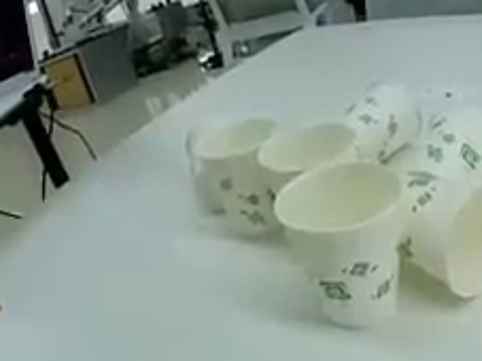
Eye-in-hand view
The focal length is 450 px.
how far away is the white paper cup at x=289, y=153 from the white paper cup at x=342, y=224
roughly 0.071 m
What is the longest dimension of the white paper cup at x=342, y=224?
roughly 0.099 m
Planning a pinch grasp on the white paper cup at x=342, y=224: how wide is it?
roughly 0.059 m
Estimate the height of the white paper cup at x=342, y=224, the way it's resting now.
roughly 0.081 m
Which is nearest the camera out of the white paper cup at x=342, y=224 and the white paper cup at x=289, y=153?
the white paper cup at x=342, y=224
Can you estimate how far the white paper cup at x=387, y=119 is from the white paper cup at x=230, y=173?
roughly 0.163 m
